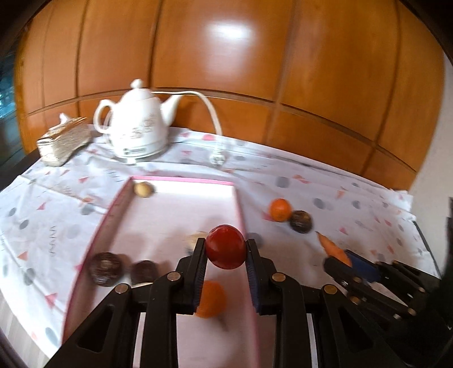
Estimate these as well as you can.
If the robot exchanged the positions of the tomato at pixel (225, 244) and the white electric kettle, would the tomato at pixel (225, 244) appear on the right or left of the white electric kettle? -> Left
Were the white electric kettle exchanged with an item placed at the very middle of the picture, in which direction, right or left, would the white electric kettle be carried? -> Right
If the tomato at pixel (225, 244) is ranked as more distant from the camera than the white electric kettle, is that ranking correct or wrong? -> Wrong
